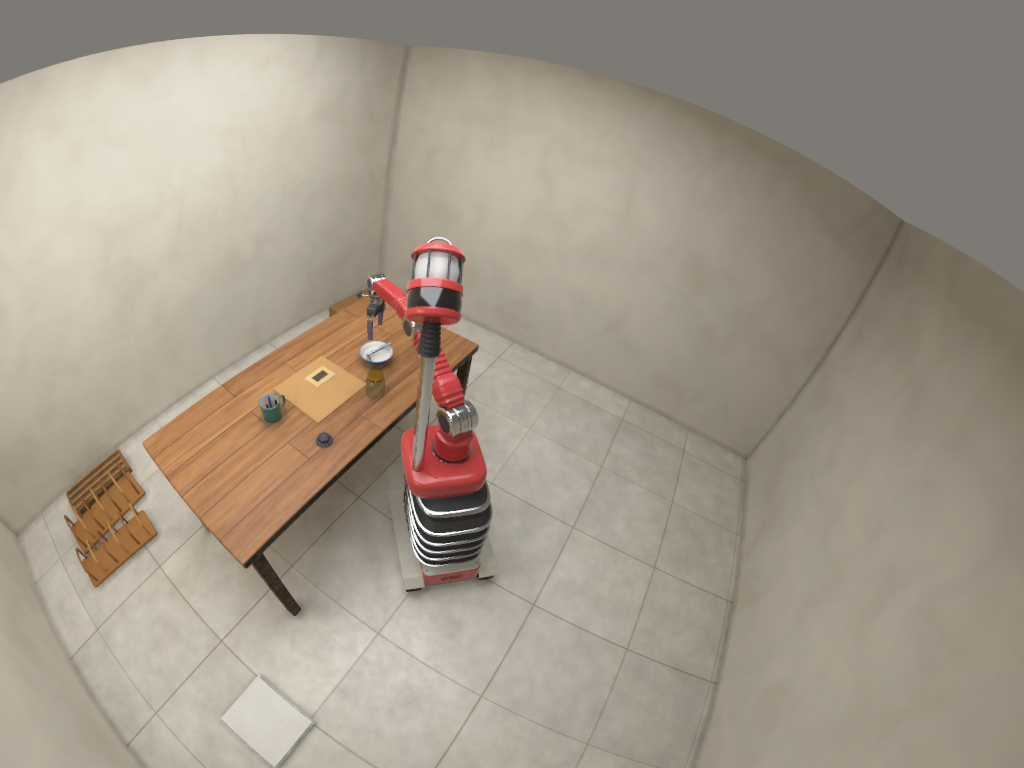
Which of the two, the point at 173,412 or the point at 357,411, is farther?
the point at 173,412

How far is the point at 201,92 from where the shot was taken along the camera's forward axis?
1490 mm

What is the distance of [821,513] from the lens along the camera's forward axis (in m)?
1.79

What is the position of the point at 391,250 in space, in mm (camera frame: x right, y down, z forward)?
(-1227, -1359, 3934)

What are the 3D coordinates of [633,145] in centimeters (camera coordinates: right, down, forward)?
(84.7, -166.4, 246.5)

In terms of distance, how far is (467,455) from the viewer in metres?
1.67

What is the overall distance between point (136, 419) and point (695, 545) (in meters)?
4.06

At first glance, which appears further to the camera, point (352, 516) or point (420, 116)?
point (420, 116)

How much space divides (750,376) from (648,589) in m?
1.84

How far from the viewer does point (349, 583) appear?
189.6 cm

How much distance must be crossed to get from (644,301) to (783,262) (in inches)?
44.43

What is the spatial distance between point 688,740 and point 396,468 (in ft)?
7.95

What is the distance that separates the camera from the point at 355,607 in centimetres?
180.6

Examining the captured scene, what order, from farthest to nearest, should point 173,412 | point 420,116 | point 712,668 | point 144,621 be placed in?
point 420,116
point 173,412
point 712,668
point 144,621

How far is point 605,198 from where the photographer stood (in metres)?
2.77

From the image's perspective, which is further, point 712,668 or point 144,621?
point 712,668

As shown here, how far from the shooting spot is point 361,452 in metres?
1.65

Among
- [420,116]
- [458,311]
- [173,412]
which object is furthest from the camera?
[420,116]

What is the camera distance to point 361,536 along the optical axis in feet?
6.96

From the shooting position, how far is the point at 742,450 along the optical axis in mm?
3287

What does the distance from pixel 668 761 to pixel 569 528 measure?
1.58 meters

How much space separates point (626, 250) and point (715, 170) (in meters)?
0.91

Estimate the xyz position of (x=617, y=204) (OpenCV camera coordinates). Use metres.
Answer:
(0.771, -1.311, 2.756)
